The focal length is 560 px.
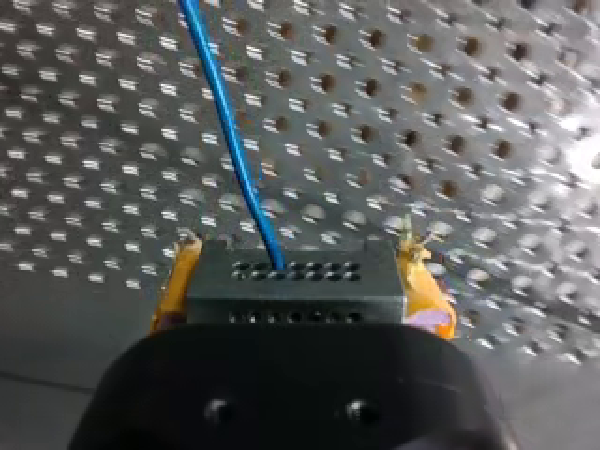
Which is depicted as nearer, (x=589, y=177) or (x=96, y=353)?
(x=589, y=177)

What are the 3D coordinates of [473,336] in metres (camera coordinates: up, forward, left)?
(-0.055, 0.275, -0.085)

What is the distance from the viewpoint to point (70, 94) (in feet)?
0.890

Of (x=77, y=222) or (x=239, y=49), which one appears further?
(x=77, y=222)

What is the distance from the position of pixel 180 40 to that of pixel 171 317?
0.178 metres

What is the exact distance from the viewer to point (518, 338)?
27.2cm

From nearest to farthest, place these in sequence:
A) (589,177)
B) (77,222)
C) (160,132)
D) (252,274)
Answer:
(252,274) → (589,177) → (160,132) → (77,222)

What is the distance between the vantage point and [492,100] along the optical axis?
246 millimetres

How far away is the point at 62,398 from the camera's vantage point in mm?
321

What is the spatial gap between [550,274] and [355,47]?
13.7 cm

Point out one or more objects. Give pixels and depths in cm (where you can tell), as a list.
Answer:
- cable (227,122)
- small dark connector (293,282): 11.4 cm

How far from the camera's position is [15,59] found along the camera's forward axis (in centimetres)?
27.0

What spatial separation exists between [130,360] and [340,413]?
0.032m

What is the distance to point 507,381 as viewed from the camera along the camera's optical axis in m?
0.279

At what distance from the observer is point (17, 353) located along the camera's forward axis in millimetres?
317

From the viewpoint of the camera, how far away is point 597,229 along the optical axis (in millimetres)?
254

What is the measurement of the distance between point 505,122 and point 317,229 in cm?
9.7

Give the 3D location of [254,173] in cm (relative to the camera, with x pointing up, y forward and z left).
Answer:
(2.5, 27.0, 2.2)
